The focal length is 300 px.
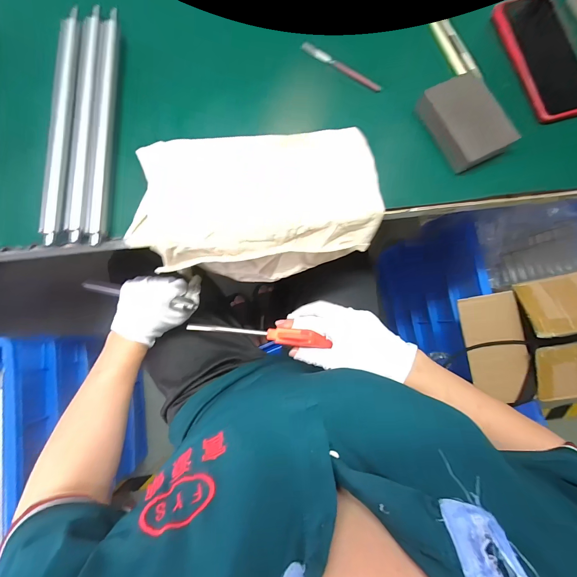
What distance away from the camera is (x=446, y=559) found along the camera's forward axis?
0.467ft

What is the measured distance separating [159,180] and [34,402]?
1.828 feet

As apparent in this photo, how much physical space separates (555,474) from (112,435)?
16.22 inches

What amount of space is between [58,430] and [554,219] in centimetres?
83.2

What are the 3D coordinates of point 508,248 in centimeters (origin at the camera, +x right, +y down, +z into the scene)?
(44.3, -8.0, 60.2)

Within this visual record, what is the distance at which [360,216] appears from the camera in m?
0.327

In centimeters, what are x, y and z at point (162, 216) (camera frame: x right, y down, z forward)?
(-13.0, -7.5, 30.9)

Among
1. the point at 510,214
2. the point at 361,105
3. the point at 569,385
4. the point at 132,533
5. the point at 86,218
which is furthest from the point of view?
the point at 510,214

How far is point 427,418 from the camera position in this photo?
0.232m

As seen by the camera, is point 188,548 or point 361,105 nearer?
point 188,548

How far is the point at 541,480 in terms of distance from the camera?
21.4cm

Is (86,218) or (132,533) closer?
(132,533)

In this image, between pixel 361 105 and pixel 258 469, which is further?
pixel 361 105

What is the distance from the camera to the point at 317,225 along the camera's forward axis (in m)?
0.325

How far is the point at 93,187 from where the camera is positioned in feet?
0.999

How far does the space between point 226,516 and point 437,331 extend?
705mm

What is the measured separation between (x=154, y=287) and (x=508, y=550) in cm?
39.4

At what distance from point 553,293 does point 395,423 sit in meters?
0.433

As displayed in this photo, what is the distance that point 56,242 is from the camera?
30.1cm

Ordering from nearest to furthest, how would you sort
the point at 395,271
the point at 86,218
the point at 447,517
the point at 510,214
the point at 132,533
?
the point at 447,517, the point at 132,533, the point at 86,218, the point at 510,214, the point at 395,271

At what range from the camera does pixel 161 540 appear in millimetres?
175

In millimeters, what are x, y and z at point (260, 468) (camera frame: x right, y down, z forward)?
(-18, 117, 195)

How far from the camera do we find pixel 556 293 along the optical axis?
0.470 meters
